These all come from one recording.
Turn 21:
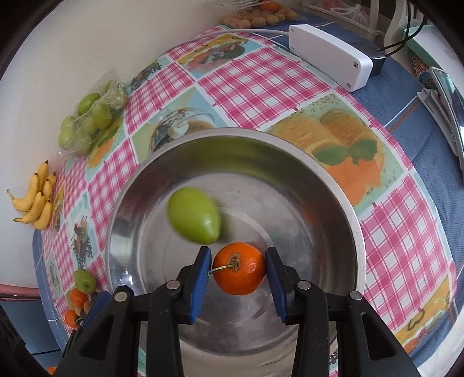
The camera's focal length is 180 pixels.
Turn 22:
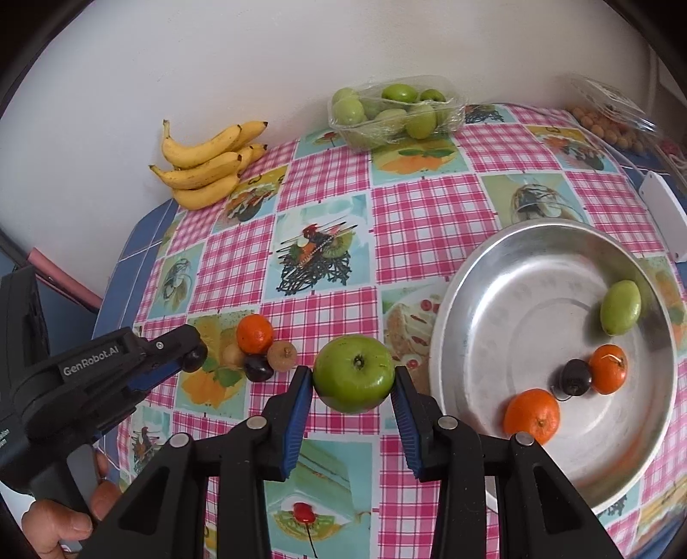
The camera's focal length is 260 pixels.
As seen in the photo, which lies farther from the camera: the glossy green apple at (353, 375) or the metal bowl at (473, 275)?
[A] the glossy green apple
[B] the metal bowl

B

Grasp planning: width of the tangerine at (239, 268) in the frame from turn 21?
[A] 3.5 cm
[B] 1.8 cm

A

